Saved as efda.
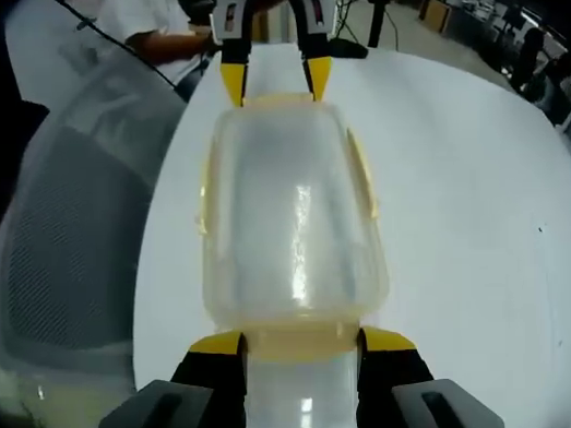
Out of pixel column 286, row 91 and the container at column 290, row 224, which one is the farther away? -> Pixel column 286, row 91
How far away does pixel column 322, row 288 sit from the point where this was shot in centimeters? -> ~15.2 centimetres
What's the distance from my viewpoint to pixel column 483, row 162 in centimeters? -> ~26.5 centimetres
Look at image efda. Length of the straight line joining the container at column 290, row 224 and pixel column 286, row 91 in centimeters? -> ~26.4 centimetres
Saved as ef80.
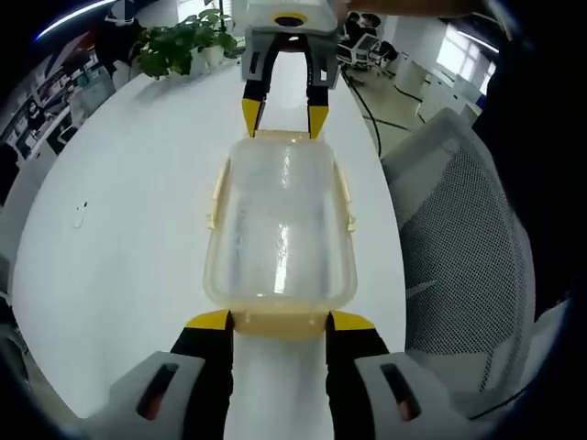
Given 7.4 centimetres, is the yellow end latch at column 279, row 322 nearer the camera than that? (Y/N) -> N
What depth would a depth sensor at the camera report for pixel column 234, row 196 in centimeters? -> ~20.2 centimetres
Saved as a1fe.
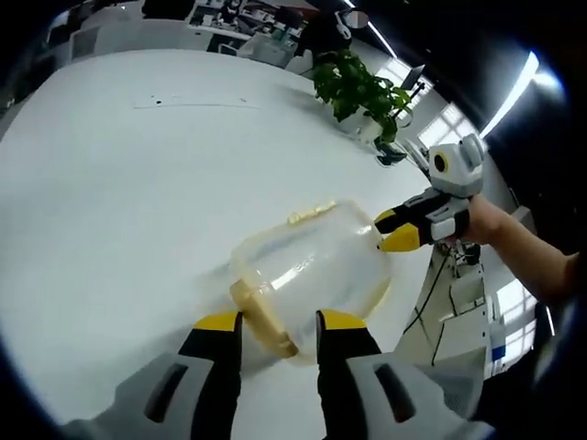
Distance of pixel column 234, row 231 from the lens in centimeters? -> ~21.2 centimetres
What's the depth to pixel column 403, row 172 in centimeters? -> ~80.2 centimetres
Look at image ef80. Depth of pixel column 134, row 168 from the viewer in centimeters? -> ~28.3 centimetres
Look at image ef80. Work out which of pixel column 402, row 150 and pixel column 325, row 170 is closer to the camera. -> Pixel column 325, row 170
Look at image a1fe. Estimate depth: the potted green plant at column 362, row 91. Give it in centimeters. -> ~46.5 centimetres
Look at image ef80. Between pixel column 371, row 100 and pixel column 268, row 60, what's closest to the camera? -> Pixel column 268, row 60
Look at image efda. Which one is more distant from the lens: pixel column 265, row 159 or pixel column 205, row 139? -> Pixel column 205, row 139
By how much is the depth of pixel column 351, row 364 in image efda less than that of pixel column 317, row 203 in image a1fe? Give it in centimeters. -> 15.3 centimetres
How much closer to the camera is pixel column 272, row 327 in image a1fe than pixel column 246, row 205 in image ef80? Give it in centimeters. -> 9.1 centimetres
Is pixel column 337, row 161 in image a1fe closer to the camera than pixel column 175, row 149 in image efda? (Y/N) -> N
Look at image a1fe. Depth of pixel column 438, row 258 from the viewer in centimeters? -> ~266.7 centimetres
